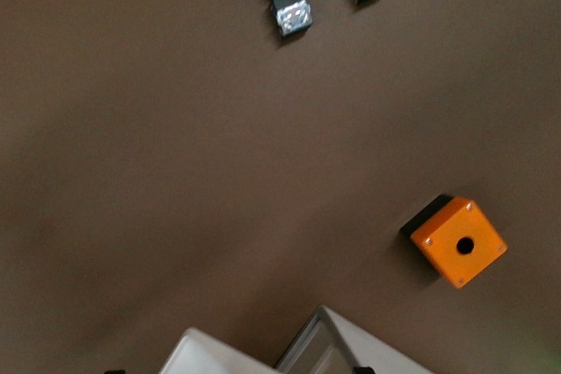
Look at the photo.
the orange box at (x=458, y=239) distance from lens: 0.432 metres
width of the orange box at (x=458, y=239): 0.078 metres
